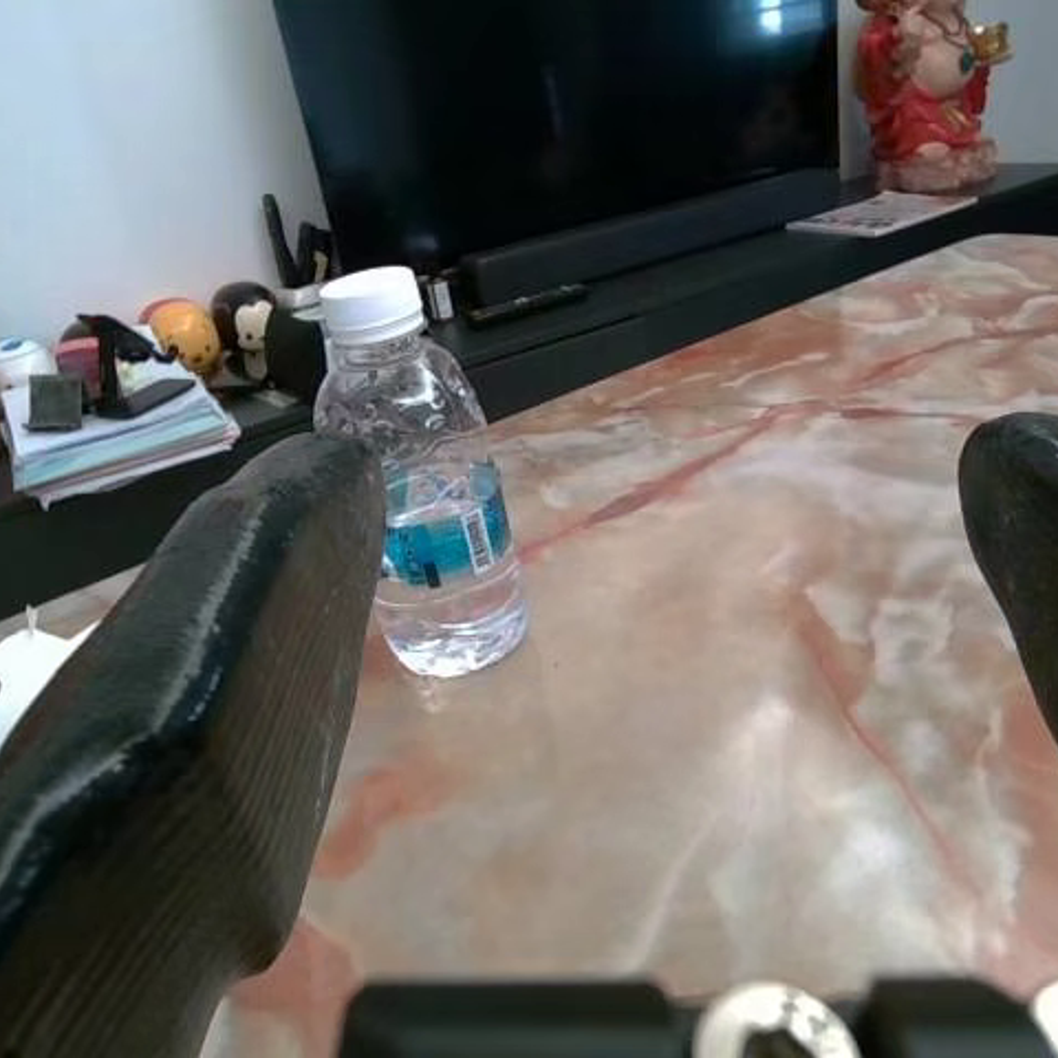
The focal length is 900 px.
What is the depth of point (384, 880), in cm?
24.2
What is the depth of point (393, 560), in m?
0.290
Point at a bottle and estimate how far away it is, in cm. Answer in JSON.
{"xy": [450, 605], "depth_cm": 29.9}
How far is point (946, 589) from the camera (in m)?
0.316
